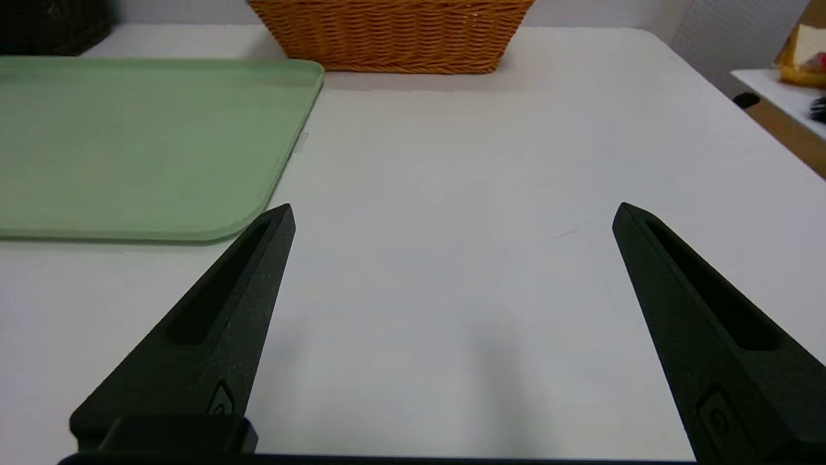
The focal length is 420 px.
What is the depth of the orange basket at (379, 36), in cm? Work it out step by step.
True size ≈ 23.2 cm
Edges: (275, 37), (511, 37)
Apparent size = 511 - 275 = 236 px
Distance from the camera = focal length · true size / apparent size = 420 · 23.2 / 236 = 41.3 cm
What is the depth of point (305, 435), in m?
0.168
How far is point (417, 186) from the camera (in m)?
0.298
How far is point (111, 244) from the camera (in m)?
0.251
